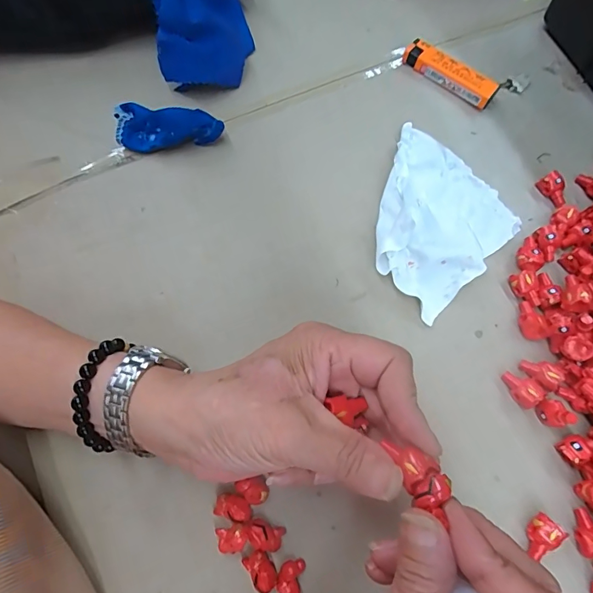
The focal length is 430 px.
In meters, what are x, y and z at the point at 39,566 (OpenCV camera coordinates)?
(-0.126, 0.132, 0.209)

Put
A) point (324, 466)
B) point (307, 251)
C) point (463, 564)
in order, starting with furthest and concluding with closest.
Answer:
point (307, 251), point (324, 466), point (463, 564)

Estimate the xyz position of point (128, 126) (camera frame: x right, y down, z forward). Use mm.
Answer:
(-126, -128, 321)

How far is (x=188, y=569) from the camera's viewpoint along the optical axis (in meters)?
0.244

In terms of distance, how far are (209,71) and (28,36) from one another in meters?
0.157

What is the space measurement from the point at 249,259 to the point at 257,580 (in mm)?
193

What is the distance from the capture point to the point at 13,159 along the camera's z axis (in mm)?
327

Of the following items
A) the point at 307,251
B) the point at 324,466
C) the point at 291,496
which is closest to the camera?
the point at 324,466

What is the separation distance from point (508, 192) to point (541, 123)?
0.259ft

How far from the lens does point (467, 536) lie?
15.8cm

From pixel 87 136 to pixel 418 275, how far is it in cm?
27.0

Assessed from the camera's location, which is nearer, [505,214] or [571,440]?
[571,440]

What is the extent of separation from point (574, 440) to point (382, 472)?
6.09 inches

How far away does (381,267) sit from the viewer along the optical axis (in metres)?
0.287

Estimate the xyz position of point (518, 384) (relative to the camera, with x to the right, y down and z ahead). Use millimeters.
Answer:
(141, 56, 272)

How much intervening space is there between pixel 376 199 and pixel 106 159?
20.7cm

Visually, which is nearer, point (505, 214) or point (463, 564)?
point (463, 564)

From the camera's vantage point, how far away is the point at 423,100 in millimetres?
351

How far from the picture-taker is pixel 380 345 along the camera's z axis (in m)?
0.199

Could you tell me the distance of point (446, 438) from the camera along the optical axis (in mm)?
276

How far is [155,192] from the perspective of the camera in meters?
0.316

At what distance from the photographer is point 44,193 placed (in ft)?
1.053

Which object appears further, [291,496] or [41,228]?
[41,228]
